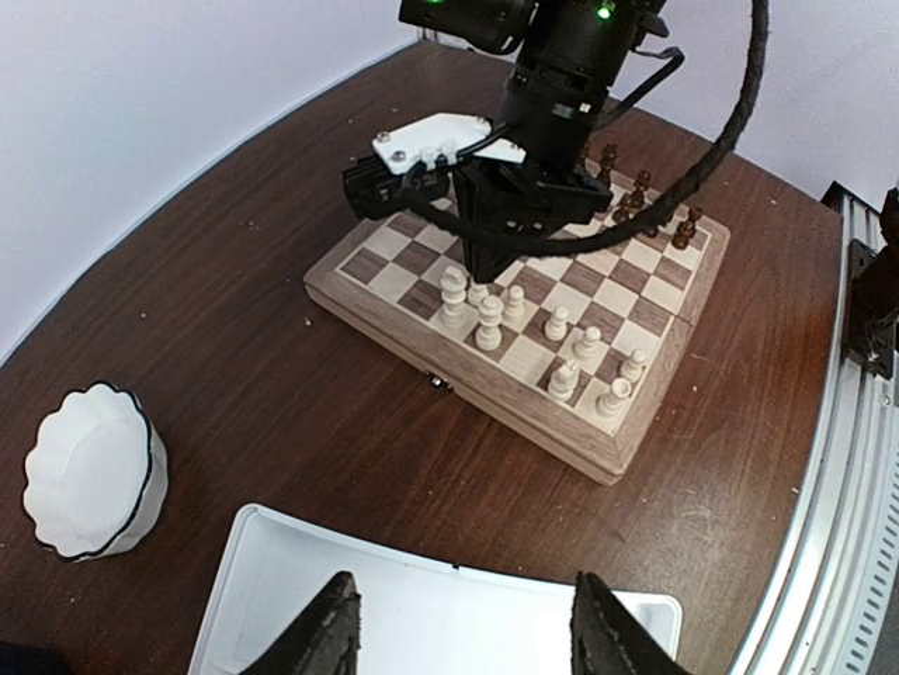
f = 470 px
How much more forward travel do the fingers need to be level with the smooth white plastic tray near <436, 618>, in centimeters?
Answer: 10.7 centimeters
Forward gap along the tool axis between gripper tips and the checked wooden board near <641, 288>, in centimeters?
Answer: 29.1 centimeters
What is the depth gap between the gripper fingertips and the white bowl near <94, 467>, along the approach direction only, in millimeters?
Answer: 166 millimeters
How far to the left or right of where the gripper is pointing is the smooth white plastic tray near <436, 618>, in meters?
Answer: 0.018 meters left
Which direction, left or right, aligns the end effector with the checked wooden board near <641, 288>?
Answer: right
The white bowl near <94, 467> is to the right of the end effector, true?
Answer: nope
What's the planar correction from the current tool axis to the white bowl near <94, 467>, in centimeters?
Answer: 30.1 centimeters left; 12.1 centimeters down
